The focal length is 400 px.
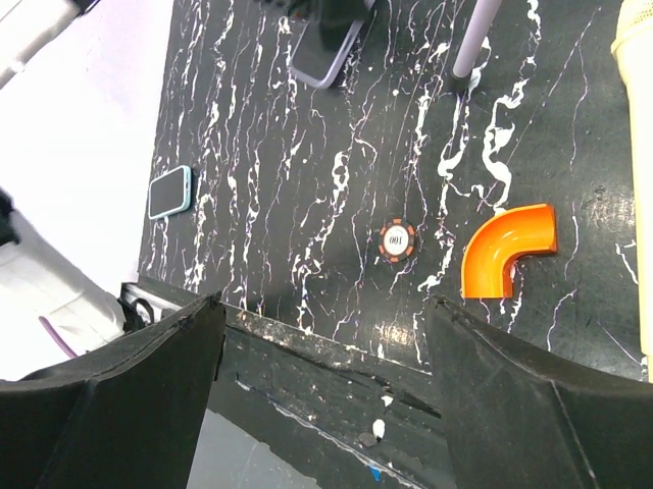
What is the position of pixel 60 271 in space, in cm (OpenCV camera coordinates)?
(-28.7, 2.5, 42.6)

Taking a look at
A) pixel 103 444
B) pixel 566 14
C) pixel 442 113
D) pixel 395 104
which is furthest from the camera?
pixel 395 104

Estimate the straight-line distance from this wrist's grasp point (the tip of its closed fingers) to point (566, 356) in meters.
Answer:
0.209

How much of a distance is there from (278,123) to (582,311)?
0.403 metres

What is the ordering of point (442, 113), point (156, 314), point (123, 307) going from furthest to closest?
point (156, 314), point (123, 307), point (442, 113)

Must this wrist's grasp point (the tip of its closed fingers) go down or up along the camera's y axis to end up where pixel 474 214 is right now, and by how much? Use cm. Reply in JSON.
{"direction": "up", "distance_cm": 4.7}

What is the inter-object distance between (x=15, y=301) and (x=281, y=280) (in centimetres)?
27.9

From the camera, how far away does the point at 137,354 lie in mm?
89

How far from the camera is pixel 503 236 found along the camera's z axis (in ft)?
0.958

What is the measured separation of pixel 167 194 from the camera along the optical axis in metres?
0.715

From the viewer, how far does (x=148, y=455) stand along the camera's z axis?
86mm

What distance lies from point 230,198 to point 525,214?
42.0 cm

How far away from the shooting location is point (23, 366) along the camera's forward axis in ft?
2.422

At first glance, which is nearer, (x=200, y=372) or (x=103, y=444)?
(x=103, y=444)

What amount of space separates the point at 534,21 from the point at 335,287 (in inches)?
11.40

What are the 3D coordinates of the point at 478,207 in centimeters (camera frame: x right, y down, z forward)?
(12.2, -3.3, 32.2)

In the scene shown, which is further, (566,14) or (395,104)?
(395,104)

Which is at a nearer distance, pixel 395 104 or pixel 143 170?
pixel 395 104

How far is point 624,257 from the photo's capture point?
9.87 inches

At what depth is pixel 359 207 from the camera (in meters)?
0.410

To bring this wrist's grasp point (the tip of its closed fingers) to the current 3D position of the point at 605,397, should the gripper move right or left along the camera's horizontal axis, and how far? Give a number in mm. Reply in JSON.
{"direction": "right", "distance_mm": 39}

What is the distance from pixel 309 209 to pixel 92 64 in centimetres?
61.4

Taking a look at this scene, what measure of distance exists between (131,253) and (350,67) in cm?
63.0

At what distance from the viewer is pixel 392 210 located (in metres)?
0.381

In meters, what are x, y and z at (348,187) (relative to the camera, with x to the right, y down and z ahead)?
(0.023, -0.064, 0.423)

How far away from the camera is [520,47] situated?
0.310m

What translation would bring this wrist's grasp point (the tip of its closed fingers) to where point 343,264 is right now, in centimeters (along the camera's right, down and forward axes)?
(1.8, -0.3, 27.0)
